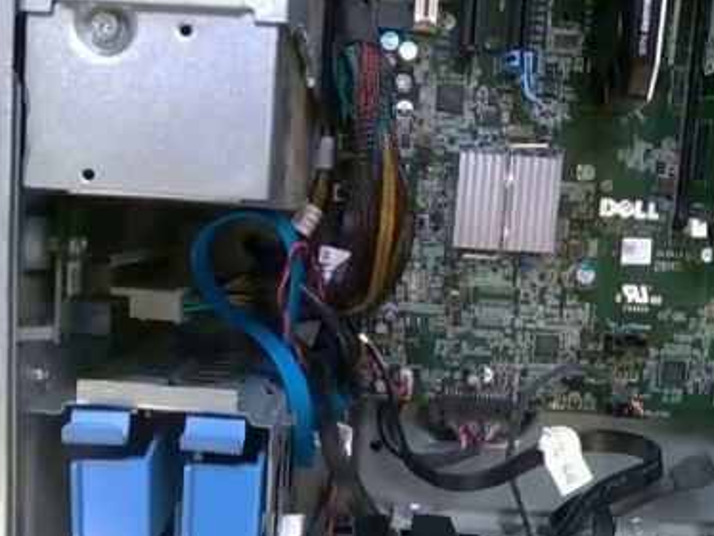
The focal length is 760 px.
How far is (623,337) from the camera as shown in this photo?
333mm

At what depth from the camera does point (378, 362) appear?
33.3 cm

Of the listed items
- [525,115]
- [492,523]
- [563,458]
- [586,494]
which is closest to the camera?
[563,458]

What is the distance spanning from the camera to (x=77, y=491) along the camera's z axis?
7.79 inches

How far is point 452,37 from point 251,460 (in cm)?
20.5

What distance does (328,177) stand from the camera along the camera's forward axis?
0.329 m

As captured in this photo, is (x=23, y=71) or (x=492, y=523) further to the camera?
(x=492, y=523)

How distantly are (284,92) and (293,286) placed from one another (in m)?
0.072

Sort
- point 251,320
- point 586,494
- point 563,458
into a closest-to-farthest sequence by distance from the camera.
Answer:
point 563,458 → point 251,320 → point 586,494

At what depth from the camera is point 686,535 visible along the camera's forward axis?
1.163 ft

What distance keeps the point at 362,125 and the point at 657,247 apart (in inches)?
6.18

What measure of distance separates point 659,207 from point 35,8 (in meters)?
0.259

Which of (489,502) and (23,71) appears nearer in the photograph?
(23,71)

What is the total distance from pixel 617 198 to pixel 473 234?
0.065 m

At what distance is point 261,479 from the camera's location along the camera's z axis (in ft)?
0.667

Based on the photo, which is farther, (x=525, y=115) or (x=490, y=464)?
(x=490, y=464)

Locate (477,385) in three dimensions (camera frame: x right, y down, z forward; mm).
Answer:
(54, 53, 337)

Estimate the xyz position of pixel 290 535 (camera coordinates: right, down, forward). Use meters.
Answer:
(-0.023, 0.093, 0.258)

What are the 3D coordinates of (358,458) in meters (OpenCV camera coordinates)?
(0.001, 0.089, 0.350)

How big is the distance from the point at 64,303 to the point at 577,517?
0.711 ft

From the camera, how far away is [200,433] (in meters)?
0.195

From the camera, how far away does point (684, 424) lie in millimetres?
347

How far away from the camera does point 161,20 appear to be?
18.6 cm
